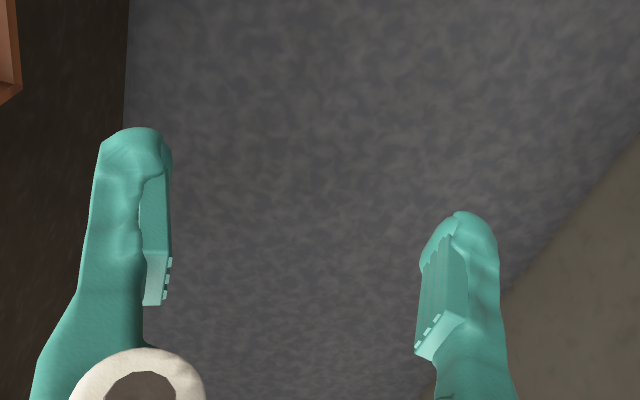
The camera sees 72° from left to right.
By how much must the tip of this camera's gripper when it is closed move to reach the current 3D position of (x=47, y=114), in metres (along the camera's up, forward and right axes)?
(0.135, 0.566, -0.424)

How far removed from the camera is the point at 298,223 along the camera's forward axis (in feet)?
4.584

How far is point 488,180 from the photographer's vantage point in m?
1.304

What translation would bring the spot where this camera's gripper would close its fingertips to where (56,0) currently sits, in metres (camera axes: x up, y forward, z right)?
(0.287, 0.508, -0.375)

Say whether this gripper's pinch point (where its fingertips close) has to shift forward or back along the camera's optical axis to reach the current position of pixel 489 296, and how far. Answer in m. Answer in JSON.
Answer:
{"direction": "back", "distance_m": 0.019}

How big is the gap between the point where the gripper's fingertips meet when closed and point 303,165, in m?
1.151

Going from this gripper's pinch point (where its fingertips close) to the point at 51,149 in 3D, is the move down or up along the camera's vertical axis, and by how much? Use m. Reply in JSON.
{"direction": "up", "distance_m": 0.085}

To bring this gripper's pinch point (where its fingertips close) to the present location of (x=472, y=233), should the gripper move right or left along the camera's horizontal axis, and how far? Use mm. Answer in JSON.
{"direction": "right", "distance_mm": 43}

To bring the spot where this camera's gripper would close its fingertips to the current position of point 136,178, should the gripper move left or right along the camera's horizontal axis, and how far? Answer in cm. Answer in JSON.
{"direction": "left", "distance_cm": 3.6}

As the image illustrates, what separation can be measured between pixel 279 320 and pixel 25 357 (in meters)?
0.946

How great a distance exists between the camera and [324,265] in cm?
150.9

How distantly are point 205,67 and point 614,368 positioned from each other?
127.9 centimetres

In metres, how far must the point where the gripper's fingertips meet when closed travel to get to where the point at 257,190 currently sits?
1.211

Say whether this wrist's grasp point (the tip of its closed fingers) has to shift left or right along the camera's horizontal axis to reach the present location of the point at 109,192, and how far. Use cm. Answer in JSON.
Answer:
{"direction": "left", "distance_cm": 4.0}

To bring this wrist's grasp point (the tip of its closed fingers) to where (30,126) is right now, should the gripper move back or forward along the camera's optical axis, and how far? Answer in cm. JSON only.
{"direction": "forward", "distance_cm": 52.3}

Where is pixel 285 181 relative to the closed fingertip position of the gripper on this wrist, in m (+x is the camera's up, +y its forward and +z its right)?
(0.055, 1.178, -0.099)

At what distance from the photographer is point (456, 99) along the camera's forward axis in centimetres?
115.1

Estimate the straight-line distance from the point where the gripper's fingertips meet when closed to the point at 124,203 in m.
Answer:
0.049

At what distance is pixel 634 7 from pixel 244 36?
91.2cm

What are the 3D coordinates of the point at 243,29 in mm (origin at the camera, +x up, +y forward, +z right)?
(404, 1042, -181)
